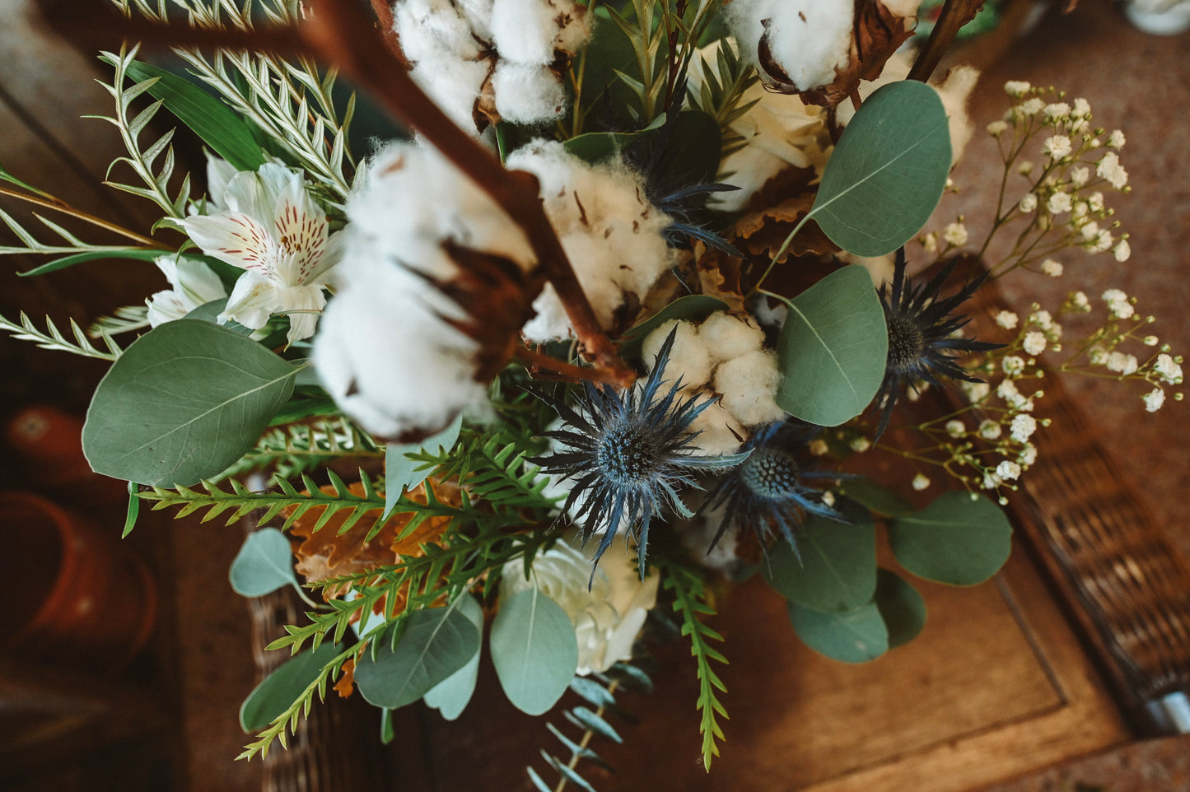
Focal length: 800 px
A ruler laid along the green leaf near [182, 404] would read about 6 cm.
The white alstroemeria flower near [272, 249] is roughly 5 cm across.
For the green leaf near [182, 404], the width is 4 cm.
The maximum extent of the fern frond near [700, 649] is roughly 7 cm.
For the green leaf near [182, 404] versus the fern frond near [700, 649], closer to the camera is the green leaf.
